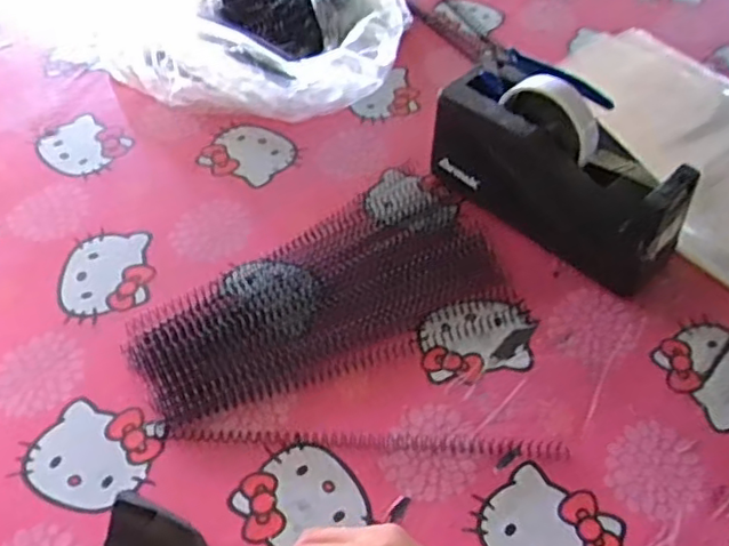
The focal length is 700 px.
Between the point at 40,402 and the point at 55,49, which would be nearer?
the point at 40,402

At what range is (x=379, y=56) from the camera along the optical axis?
2.075ft

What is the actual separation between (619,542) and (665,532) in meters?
0.03

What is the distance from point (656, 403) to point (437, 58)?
419 millimetres

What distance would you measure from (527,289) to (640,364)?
0.10 m

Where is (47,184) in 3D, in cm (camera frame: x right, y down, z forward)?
(-27.8, -7.8, 61.4)

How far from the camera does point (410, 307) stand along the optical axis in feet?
1.74

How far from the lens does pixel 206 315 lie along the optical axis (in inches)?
20.57

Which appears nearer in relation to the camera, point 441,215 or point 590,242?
point 590,242

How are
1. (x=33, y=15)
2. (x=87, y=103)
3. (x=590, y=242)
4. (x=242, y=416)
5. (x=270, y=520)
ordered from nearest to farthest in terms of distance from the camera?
(x=270, y=520) < (x=242, y=416) < (x=590, y=242) < (x=87, y=103) < (x=33, y=15)

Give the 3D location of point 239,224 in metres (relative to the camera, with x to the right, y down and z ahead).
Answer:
(-0.105, -0.041, 0.585)

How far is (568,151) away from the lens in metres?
0.52

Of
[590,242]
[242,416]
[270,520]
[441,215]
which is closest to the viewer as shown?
[270,520]

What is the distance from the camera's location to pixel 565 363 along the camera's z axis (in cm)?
50.9

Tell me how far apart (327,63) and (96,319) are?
1.026 ft

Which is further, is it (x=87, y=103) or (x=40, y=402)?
(x=87, y=103)

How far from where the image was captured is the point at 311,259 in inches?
21.56

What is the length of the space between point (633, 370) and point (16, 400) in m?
0.43

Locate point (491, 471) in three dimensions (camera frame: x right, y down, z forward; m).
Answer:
(0.083, 0.129, 0.454)

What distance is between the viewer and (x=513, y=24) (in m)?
0.81

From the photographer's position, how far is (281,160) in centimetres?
63.6

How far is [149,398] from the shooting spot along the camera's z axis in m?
0.48

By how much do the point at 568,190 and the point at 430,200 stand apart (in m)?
0.12
